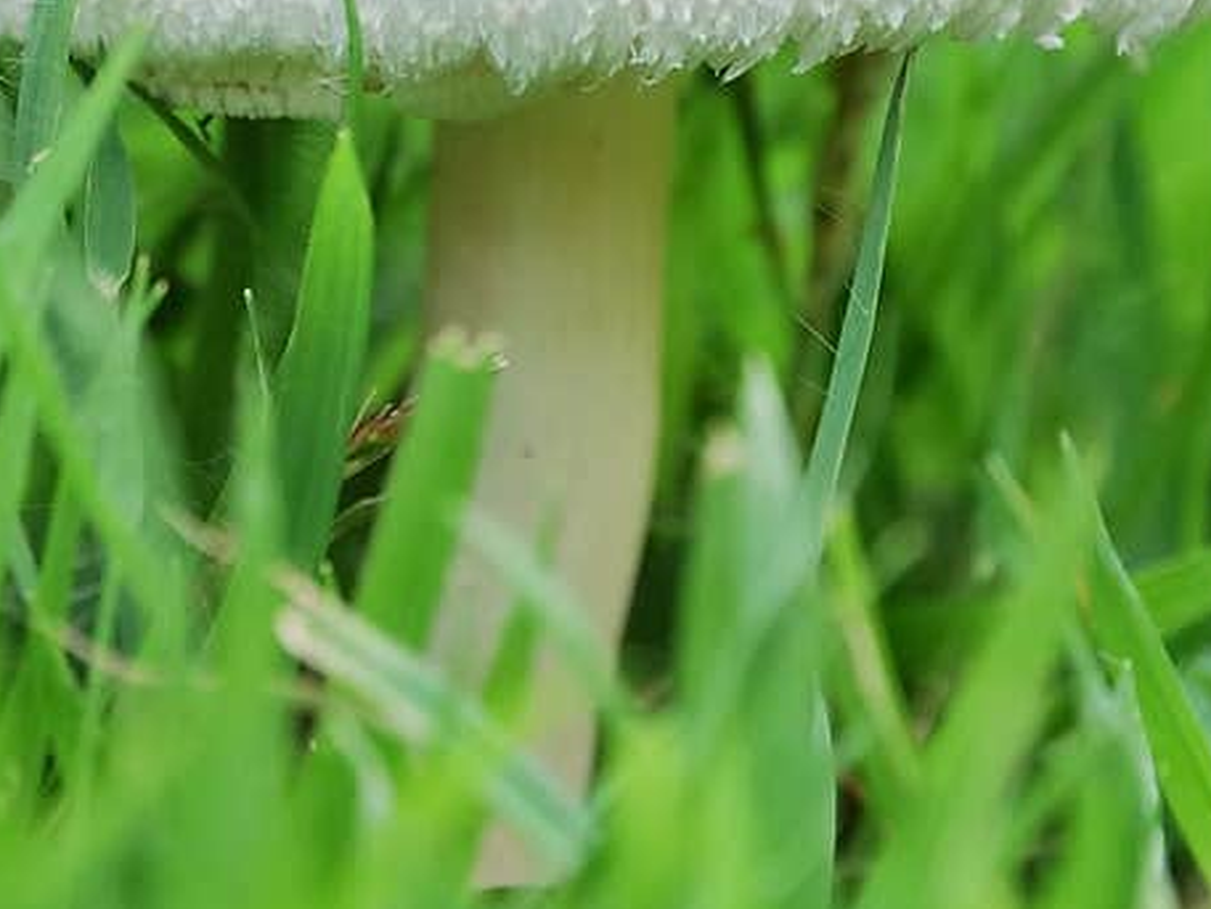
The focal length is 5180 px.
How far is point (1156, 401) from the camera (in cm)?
38.3
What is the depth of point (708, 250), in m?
0.397
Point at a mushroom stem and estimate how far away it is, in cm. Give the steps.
Position in the image: (557, 367)
Endpoints: (520, 875), (565, 96)
Span in pixels = √((565 - 520)² + (875 - 96)²) = 780 px
Real span ≈ 5.4 cm
Depth = focal length · real span / span in pixels = 5180 · 5.4 / 780 = 35.9 cm
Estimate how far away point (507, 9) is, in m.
0.310
